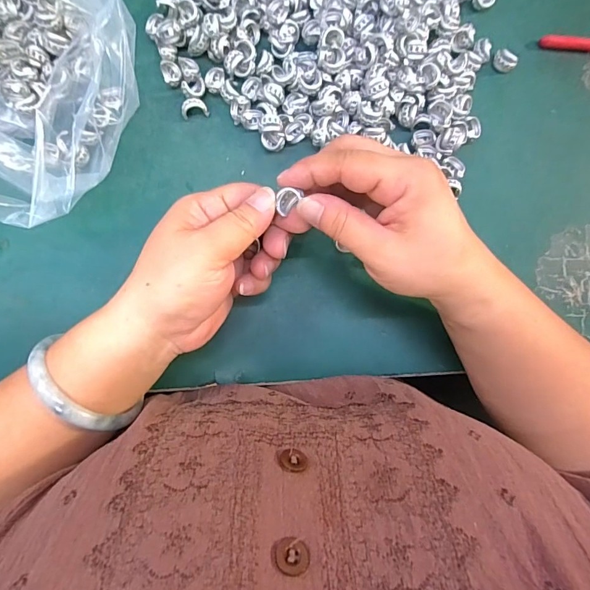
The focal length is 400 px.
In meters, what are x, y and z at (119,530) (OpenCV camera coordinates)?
(-0.066, 0.088, 0.152)

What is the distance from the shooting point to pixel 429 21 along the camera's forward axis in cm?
28.3

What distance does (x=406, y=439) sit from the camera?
0.195 meters

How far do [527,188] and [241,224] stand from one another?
23.1cm

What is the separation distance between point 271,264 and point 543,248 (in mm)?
213

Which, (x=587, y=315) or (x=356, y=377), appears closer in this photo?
(x=356, y=377)

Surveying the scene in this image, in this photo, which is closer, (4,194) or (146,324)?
(146,324)

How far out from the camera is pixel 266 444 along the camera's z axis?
0.613 feet

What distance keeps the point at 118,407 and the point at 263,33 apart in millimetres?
284

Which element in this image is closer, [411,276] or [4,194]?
[411,276]

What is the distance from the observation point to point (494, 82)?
310 mm

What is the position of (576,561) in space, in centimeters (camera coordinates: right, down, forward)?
(10.4, 9.9, 14.9)

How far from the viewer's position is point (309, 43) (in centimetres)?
30.2

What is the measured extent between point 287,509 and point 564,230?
0.286 metres

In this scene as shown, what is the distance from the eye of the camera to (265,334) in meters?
0.289

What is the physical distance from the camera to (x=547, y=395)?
23.6 centimetres

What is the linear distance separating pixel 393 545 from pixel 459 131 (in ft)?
0.877

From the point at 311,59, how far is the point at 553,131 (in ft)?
0.641

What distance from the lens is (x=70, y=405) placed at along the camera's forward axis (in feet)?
0.679

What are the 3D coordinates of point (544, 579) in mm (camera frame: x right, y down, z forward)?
(89, 102, 145)

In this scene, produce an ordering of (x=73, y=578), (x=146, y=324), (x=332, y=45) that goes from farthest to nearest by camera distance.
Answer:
(x=332, y=45)
(x=146, y=324)
(x=73, y=578)

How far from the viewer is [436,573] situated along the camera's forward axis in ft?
0.485

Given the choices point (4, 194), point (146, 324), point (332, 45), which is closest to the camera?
point (146, 324)
